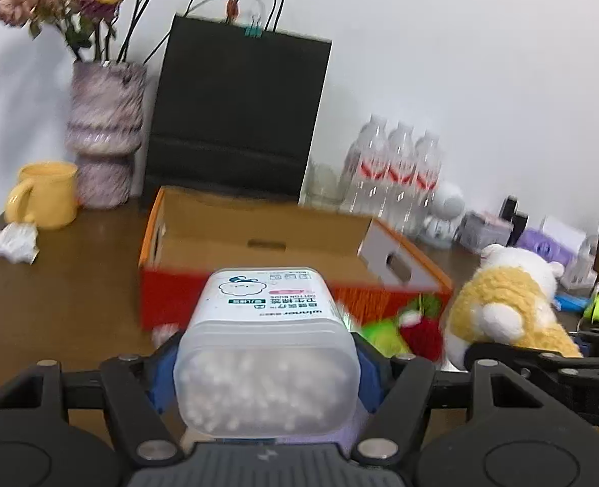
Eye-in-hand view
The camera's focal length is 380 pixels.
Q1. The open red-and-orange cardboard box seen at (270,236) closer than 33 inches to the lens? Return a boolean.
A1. True

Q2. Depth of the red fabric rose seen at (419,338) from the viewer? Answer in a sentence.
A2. The estimated depth of the red fabric rose seen at (419,338) from the camera is 14.4 inches.

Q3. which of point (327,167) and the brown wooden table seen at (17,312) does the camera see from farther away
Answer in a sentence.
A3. Of point (327,167) and the brown wooden table seen at (17,312), the one farther from the camera is point (327,167).

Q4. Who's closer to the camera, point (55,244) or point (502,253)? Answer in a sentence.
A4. For point (55,244) versus point (502,253), closer to the camera is point (502,253).

